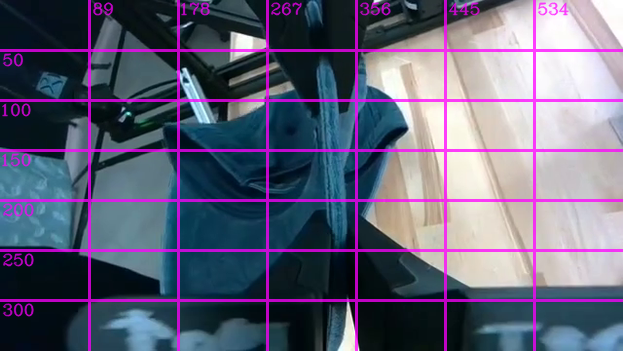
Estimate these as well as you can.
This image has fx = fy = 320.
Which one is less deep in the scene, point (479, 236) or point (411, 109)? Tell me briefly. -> Point (479, 236) is nearer.
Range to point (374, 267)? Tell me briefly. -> About 70 millimeters.
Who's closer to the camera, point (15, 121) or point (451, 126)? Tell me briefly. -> Point (451, 126) is closer to the camera.
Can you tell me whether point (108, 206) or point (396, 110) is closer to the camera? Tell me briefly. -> I'd say point (396, 110).
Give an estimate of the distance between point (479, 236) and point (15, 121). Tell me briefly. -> They're about 2413 millimeters apart.
